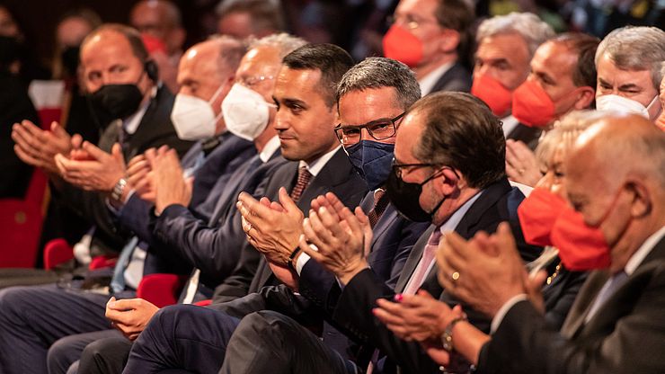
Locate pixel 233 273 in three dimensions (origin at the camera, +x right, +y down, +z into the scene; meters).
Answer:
(-0.35, 0.30, 7.93)

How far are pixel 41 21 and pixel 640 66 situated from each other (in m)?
10.6

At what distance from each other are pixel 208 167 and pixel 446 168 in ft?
12.1

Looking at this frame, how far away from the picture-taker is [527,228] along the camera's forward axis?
5355 millimetres

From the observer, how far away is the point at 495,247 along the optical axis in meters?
4.74

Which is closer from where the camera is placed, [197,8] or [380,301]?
[380,301]

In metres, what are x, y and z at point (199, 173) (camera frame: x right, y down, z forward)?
(-0.56, -0.06, 9.52)

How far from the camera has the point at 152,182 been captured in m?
8.95

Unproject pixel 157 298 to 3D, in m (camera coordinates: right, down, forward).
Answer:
(-0.65, 0.41, 8.33)

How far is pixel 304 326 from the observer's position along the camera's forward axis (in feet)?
21.8

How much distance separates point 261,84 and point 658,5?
2.56 meters

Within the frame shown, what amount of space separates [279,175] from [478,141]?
2.29 metres

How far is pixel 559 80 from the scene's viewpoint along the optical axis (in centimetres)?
840

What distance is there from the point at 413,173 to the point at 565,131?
751mm

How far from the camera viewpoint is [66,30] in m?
14.8

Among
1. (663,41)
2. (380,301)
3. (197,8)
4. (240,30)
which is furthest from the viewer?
(197,8)

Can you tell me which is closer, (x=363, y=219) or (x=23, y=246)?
(x=363, y=219)

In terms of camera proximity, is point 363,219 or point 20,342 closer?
point 363,219

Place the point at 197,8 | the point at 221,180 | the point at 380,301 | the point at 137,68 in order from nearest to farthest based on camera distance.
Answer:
1. the point at 380,301
2. the point at 221,180
3. the point at 137,68
4. the point at 197,8

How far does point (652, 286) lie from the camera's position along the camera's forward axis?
4.47 m

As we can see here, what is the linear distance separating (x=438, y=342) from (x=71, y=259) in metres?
5.06

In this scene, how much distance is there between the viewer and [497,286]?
4742 millimetres

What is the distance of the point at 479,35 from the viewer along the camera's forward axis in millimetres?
10570
